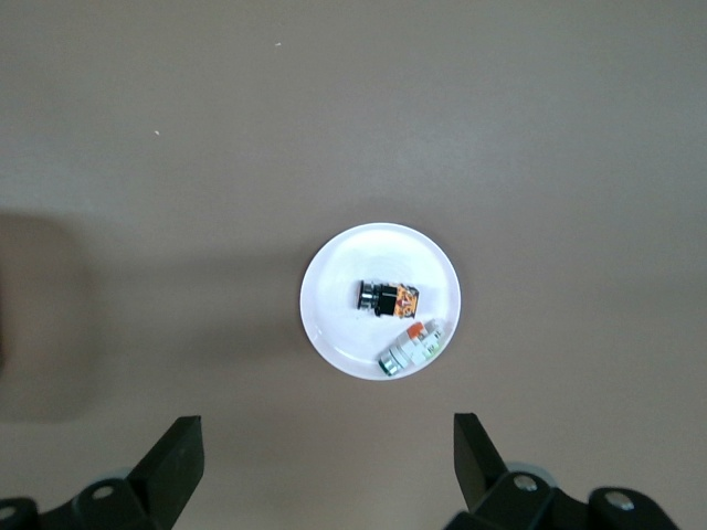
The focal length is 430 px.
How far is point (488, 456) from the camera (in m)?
0.117
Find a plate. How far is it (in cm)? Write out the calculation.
Position in the image: (383, 253)
Edges: (301, 301), (460, 301)
Size in the image = 460 − 301 = 159 px
Actual size ≈ 18.7 cm
Depth = focal length × actual size ÷ size in the image = 430 × 18.7 ÷ 159 = 50.6 cm
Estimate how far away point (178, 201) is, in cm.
49.4
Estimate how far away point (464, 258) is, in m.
0.507
